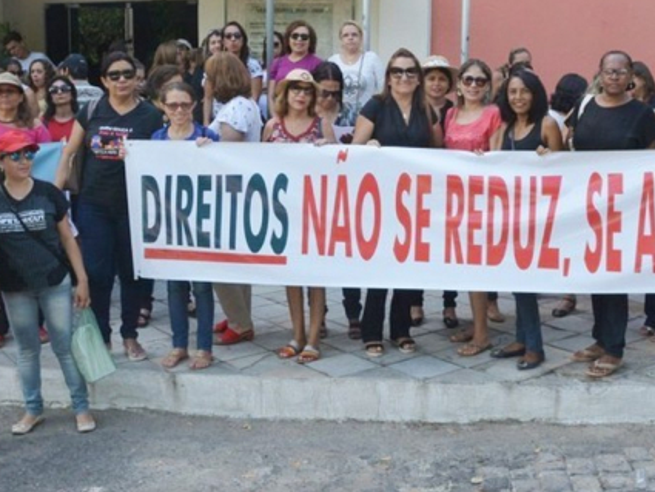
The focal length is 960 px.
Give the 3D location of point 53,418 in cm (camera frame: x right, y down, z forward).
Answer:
(-164, 104, 587)

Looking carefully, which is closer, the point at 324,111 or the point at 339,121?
the point at 324,111

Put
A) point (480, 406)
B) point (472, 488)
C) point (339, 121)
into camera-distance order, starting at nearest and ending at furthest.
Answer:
point (472, 488) < point (480, 406) < point (339, 121)

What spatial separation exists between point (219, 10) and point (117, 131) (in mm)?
6290

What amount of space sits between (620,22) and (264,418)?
7.52 m

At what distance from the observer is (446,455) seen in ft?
16.8

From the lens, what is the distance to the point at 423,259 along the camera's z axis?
228 inches

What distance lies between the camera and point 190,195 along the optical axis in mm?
6044

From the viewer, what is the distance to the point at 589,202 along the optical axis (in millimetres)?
5611

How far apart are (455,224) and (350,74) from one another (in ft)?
9.20

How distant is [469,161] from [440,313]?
1879mm

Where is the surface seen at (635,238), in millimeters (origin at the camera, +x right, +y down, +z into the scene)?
(1835, -47, 5588)

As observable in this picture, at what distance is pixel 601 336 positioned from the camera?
231 inches

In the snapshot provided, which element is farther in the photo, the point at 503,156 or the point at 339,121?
the point at 339,121

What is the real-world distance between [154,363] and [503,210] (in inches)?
94.3

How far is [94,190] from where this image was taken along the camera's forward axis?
6177 mm

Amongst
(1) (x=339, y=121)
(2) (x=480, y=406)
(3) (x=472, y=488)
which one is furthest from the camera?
(1) (x=339, y=121)

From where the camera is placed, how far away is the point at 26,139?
528 centimetres

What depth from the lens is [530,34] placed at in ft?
36.9

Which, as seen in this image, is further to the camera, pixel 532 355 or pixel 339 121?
pixel 339 121

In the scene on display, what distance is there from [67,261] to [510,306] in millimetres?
3517

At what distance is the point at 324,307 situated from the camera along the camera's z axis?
20.6 ft

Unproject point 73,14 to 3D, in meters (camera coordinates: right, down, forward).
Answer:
(-3.63, -3.31, 14.17)
